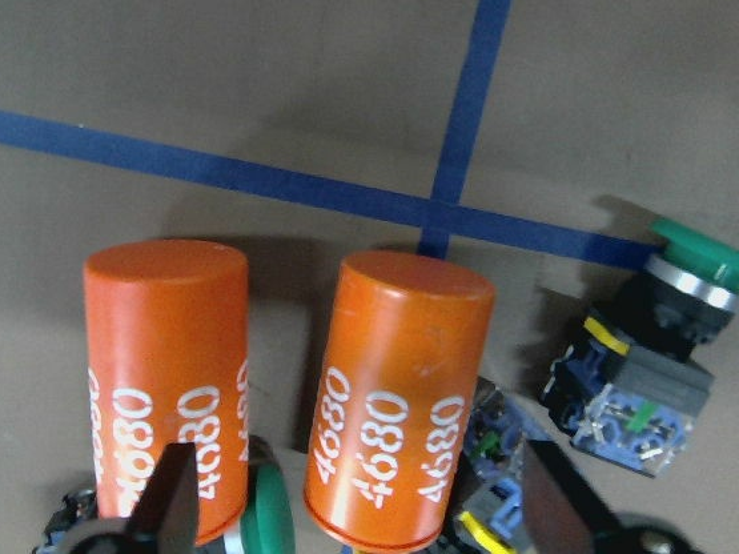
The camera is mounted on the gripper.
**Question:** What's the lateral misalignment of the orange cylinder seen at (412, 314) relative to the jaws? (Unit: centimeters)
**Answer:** 1.3 to the right

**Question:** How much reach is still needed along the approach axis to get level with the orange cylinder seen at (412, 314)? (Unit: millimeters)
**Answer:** 7

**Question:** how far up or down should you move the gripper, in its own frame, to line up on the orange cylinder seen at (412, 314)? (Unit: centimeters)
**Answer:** 3.6 up

